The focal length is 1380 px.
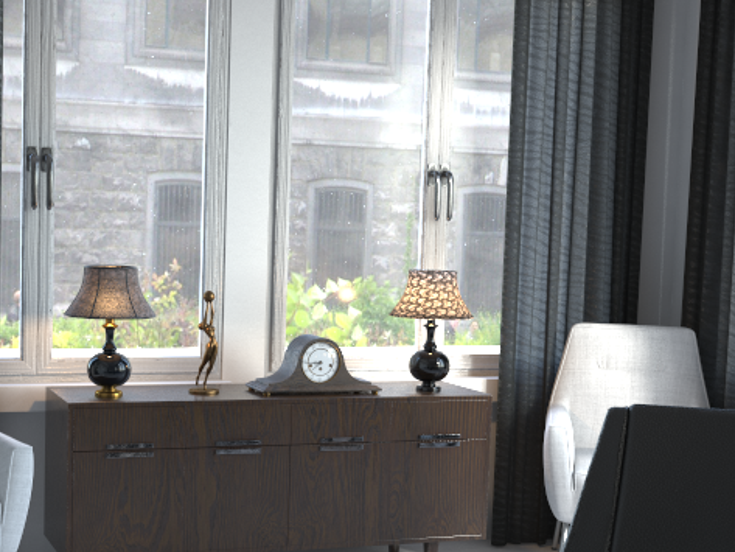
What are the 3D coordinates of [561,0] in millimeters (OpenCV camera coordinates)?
(678, -965, 4951)

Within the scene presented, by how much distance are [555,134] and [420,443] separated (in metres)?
1.27

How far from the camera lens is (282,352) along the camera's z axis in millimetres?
4753

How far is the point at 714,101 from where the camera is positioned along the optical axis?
5015 millimetres

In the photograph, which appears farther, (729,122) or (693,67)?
(693,67)

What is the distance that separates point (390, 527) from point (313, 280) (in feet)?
3.04

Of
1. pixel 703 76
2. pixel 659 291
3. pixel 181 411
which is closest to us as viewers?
pixel 181 411

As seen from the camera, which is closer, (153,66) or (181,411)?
(181,411)

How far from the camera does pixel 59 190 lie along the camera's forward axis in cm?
445

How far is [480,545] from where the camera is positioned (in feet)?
16.5

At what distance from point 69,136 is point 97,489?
3.87ft

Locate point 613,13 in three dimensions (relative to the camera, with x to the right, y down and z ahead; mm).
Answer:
(872, -935, 5039)

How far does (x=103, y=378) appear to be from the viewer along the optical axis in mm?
4100

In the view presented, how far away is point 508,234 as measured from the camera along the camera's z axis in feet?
16.2

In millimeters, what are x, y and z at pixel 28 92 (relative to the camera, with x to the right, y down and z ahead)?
(-1082, -585, 4365)

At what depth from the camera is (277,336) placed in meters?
4.74

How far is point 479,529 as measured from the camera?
4.54 meters

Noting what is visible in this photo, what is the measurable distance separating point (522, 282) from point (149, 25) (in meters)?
1.59

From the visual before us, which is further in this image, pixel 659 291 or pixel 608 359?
pixel 659 291

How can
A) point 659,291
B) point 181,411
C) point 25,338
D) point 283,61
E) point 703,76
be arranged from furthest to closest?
point 659,291 → point 703,76 → point 283,61 → point 25,338 → point 181,411

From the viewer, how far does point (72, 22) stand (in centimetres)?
444

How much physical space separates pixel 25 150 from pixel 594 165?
203 centimetres

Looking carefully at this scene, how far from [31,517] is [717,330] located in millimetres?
2479
